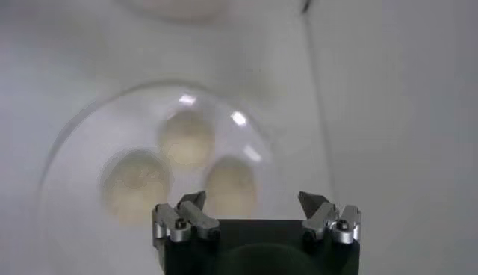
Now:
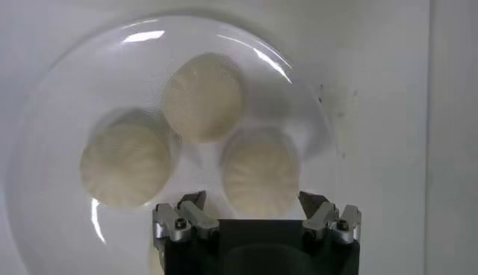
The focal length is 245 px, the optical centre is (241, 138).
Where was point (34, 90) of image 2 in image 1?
[90, 114]
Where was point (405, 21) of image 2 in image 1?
[338, 64]
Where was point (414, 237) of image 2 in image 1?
[363, 209]
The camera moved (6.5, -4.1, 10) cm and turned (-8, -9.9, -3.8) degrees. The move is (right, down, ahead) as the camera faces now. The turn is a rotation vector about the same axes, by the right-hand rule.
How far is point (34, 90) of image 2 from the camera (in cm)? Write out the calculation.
In image 1: (90, 114)
Lens distortion: small
Without the rotation = (90, 114) rotated by (8, 9.9, 3.8) degrees = (143, 74)
Disparity in x = 143 - 34 = 109 px
Pixels from centre = 143 - 241 = -98 px
Depth = (focal length * move right - pixels from centre * move ahead) / disparity = (245 * 6.5 - (-98) * 10) / 109 = (1592.5 - (-980)) / 109 = 2572.5 / 109 = 23.6 cm
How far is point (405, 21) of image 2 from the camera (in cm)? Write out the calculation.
In image 1: (338, 64)
Lens distortion: small
Without the rotation = (338, 64) rotated by (8, 9.9, 3.8) degrees = (405, 25)
Disparity in y = 25 - 21 = 4 px, too small to triangulate
Depth: about 30.0 cm
